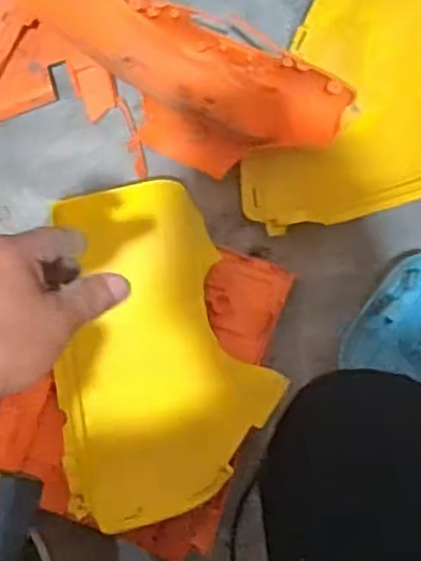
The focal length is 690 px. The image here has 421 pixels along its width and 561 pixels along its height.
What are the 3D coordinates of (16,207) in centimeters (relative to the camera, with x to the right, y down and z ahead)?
(-23.7, -9.0, 81.1)

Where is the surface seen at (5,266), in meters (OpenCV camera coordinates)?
(-0.111, -0.008, 0.360)

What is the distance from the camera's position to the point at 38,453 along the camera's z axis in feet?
2.371

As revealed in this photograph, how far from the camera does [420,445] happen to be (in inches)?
21.09

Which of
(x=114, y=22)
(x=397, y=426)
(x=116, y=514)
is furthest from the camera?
(x=114, y=22)

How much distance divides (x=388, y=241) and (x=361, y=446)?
385 mm

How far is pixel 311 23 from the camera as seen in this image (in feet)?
2.645

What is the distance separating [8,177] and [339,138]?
392mm

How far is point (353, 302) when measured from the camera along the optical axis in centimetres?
81.3

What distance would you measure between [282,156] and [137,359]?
291 mm

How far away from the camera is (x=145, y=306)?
0.745 meters

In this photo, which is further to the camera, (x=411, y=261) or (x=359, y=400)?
(x=411, y=261)

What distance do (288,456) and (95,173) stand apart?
0.419 meters

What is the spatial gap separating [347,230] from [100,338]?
306mm

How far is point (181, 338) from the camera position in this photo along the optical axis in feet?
2.434

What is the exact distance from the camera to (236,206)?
83.4 centimetres

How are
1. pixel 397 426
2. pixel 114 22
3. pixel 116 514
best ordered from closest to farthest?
pixel 397 426
pixel 116 514
pixel 114 22

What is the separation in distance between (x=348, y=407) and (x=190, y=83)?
1.449ft

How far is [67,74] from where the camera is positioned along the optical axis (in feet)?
2.644

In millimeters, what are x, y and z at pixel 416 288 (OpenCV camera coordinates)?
(225, 6, 805)

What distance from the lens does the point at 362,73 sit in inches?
31.50

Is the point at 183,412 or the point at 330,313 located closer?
the point at 183,412
